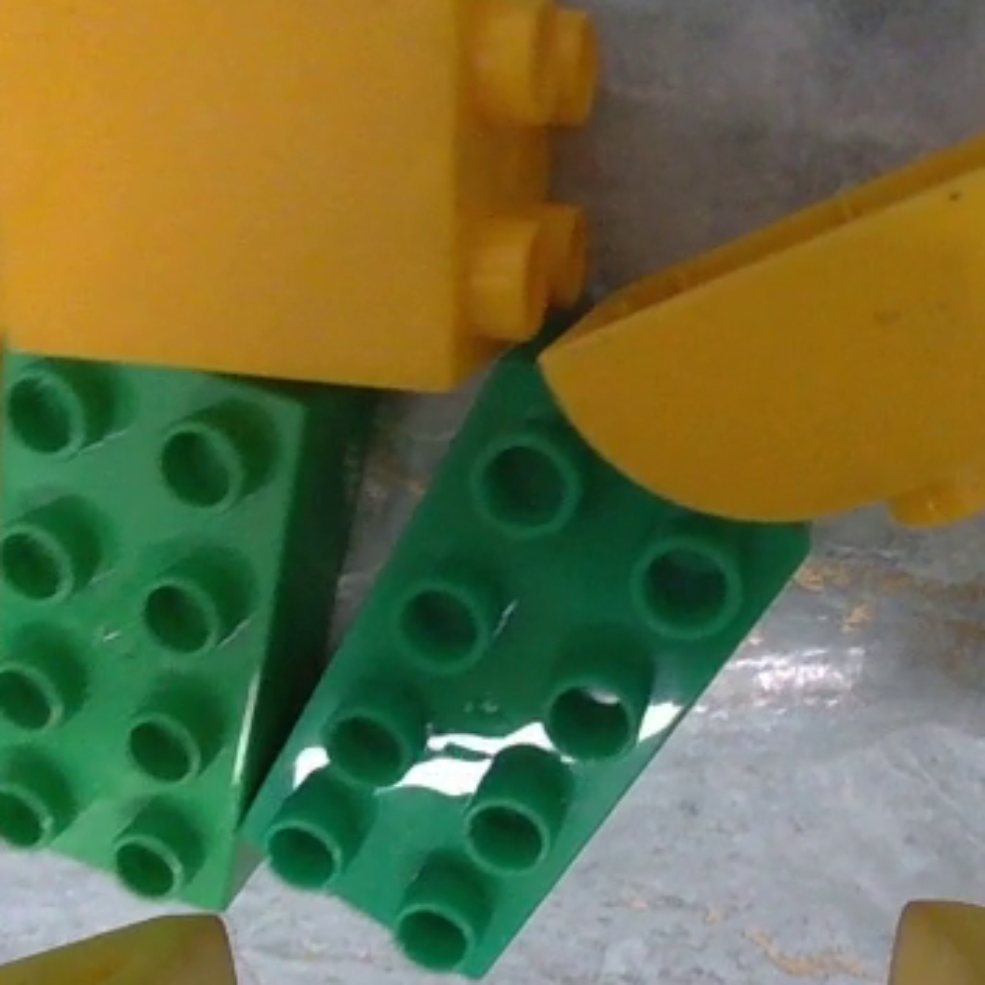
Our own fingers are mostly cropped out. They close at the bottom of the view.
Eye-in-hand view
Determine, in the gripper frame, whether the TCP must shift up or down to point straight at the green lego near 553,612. Shift up.
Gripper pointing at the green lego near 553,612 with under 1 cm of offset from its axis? no
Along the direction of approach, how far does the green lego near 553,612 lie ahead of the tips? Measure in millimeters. It's 19 mm.
